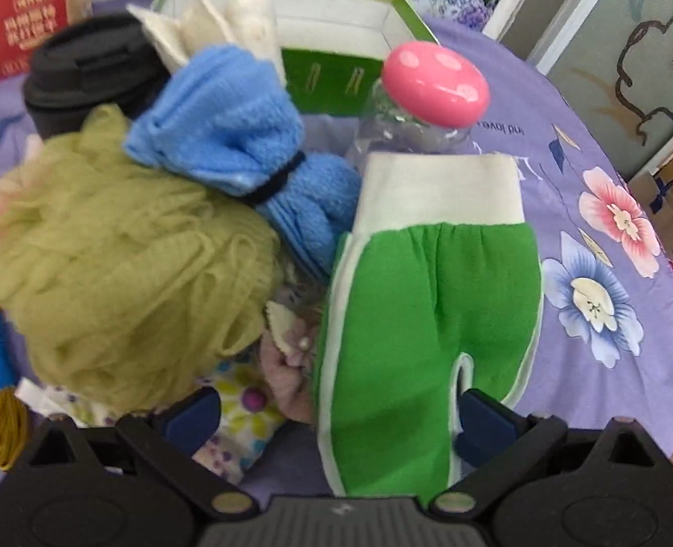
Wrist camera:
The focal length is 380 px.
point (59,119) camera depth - 13.0 cm
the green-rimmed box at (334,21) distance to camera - 42.3 cm
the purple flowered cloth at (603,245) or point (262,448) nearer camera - Point (262,448)
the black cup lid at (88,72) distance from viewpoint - 12.5 cm
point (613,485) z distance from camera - 5.0 cm
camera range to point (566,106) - 51.7 cm
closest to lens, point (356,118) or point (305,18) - Point (356,118)
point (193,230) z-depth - 11.9 cm
